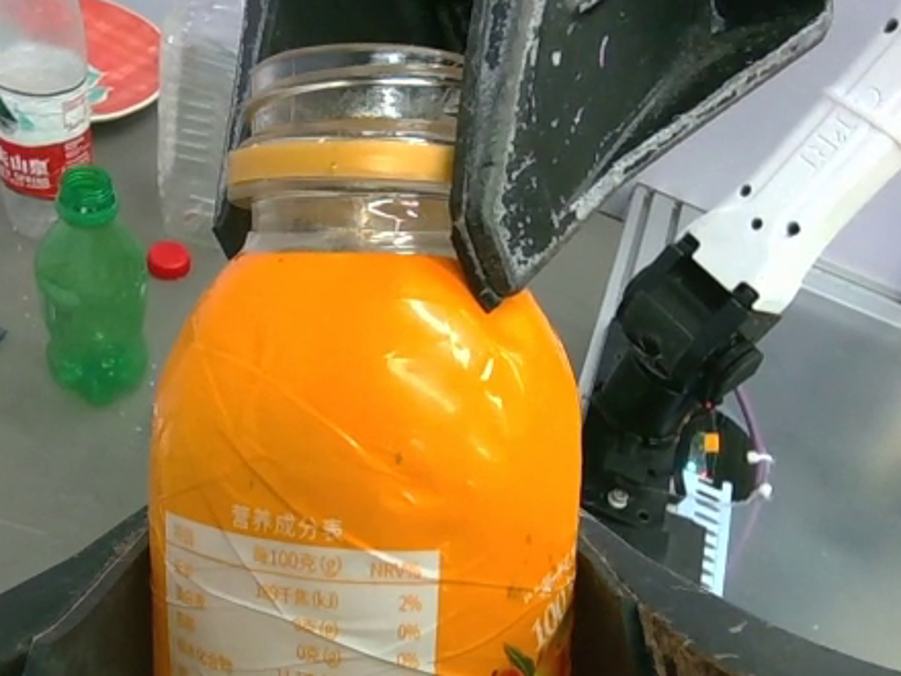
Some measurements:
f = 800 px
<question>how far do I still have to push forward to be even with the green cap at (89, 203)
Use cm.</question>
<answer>26.1 cm</answer>
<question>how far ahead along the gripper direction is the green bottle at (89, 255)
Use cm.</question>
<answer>25.3 cm</answer>
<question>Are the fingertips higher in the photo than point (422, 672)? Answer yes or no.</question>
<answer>yes</answer>
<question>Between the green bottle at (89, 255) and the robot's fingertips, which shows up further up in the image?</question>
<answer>the green bottle at (89, 255)</answer>
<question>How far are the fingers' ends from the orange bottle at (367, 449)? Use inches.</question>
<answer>2.4 in</answer>
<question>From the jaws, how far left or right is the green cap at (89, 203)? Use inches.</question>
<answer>left 5.6 in</answer>
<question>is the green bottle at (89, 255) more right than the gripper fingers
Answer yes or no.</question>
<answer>no</answer>
